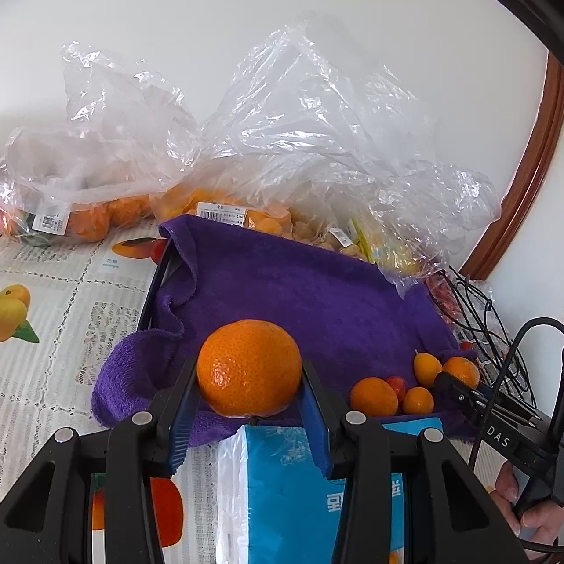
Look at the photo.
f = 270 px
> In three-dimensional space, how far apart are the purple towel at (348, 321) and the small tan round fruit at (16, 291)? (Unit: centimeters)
33.9
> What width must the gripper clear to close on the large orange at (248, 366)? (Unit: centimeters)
3.9
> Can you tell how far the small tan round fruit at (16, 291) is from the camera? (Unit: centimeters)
18.1
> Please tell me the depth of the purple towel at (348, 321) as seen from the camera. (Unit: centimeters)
27.9
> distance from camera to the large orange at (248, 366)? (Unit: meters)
0.090
